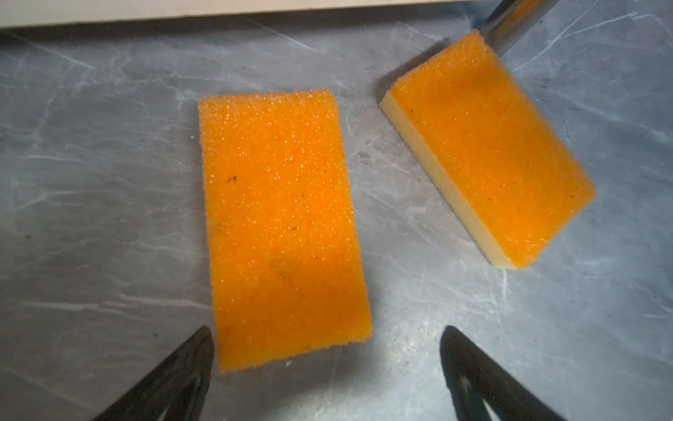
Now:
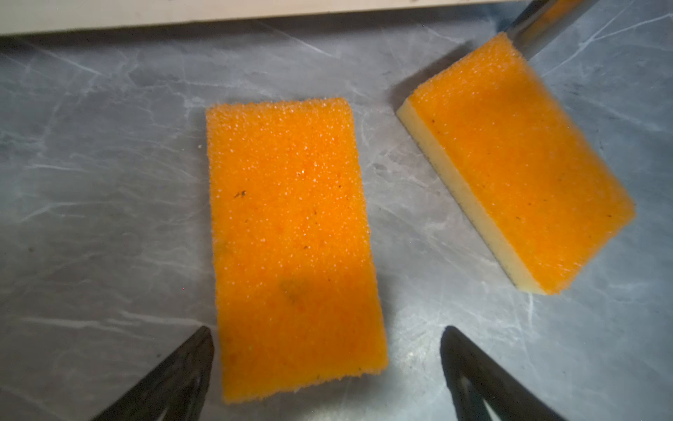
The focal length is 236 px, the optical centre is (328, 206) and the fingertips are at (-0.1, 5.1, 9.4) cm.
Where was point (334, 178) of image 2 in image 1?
[320, 163]
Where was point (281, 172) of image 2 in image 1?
[270, 158]
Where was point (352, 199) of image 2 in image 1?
[337, 182]
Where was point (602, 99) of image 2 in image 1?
[568, 92]
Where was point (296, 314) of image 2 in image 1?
[286, 289]
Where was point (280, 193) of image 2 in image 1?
[270, 178]
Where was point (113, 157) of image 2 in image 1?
[108, 148]
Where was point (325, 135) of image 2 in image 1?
[311, 124]
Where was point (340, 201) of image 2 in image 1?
[326, 185]
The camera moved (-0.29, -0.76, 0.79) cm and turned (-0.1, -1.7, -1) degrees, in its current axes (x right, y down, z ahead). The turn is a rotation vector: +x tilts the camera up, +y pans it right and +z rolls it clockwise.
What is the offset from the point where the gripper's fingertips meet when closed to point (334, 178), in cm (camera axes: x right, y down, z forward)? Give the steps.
Same point in image 1: (320, 163)
Lens distortion: small, but non-square pixels can throw off triangulation
Depth by eye ≈ 10.7 cm
Right of the camera = (x - centre x) · depth / focal length = (334 - 328) · 10.7 / 236 = 0.3 cm
Down from the camera = (y - centre y) · depth / focal length = (178 - 206) · 10.7 / 236 = -1.3 cm
From the fingertips = (right, down, depth) - fingertips = (0.3, -1.3, 10.7) - (-0.1, 5.1, 9.4) = (0.4, -6.4, 1.3) cm
Between the fingers? no
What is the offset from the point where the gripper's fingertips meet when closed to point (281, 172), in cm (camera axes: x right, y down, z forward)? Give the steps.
Same point in image 1: (270, 158)
Lens distortion: small, but non-square pixels can throw off triangulation
Depth by eye ≈ 10.6 cm
Right of the camera = (x - centre x) · depth / focal length = (281 - 328) · 10.6 / 236 = -2.1 cm
Down from the camera = (y - centre y) · depth / focal length = (172 - 206) · 10.6 / 236 = -1.5 cm
From the fingertips = (right, down, depth) - fingertips = (-2.1, -1.5, 10.6) - (-0.1, 5.1, 9.4) = (-2.0, -6.6, 1.2) cm
Between the fingers? no
